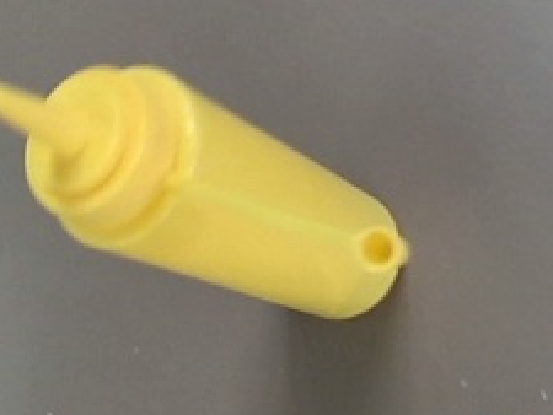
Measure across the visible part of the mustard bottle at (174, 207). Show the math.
True span ≈ 4.4 cm
Edge pixels: (142, 260), (232, 114)
Span in the image = √((232 − 142)² + (260 − 114)²) = 172 px
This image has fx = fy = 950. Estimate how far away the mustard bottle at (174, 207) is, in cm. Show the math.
Depth = focal length × true span ÷ span in the image = 950 × 4.4 ÷ 172 = 24.3 cm
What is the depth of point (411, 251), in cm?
33.8
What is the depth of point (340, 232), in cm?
29.5
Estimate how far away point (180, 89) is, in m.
0.240
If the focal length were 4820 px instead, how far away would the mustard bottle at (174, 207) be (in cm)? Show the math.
Depth = focal length × true span ÷ span in the image = 4820 × 4.4 ÷ 172 = 123.3 cm
